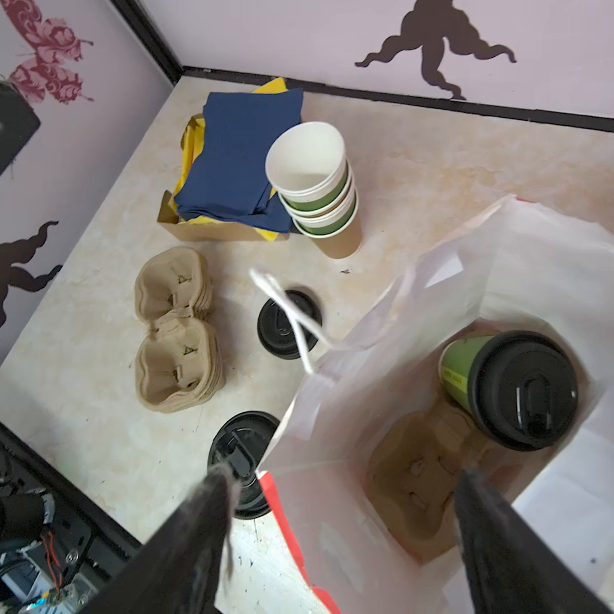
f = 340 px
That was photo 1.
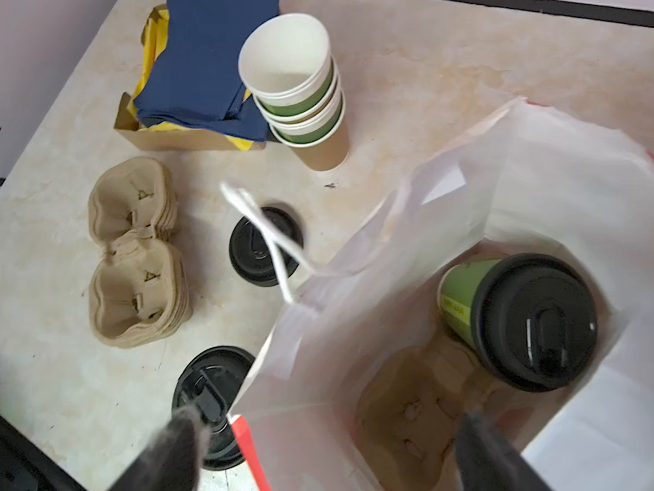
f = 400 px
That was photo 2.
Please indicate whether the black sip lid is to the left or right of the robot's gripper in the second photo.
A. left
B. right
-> B. right
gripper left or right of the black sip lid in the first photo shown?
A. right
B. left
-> B. left
